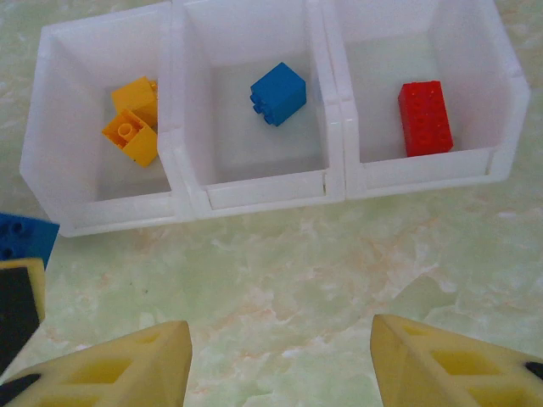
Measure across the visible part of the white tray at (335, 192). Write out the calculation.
True size ≈ 36.2 cm
Opposite edges: (26, 131), (519, 66)
Size in the image = √((519 − 26)² + (131 − 66)²) = 497 px
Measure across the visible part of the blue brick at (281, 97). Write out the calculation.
True size ≈ 4.3 cm
Opposite edges: (263, 76), (294, 112)
Size in the image = √((294 − 263)² + (112 − 76)²) = 48 px
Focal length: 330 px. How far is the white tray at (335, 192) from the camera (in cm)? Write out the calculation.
Distance = focal length × true size ÷ size in the image = 330 × 36.2 ÷ 497 = 24.0 cm
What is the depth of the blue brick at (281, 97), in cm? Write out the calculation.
Distance = focal length × true size ÷ size in the image = 330 × 4.3 ÷ 48 = 29.6 cm
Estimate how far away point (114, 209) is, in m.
0.269
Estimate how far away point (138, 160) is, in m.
0.302
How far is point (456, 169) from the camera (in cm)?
24.3
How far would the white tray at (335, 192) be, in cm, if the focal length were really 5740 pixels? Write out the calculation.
Distance = focal length × true size ÷ size in the image = 5740 × 36.2 ÷ 497 = 418.1 cm
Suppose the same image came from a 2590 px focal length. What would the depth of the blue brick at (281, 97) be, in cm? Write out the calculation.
Distance = focal length × true size ÷ size in the image = 2590 × 4.3 ÷ 48 = 232.0 cm
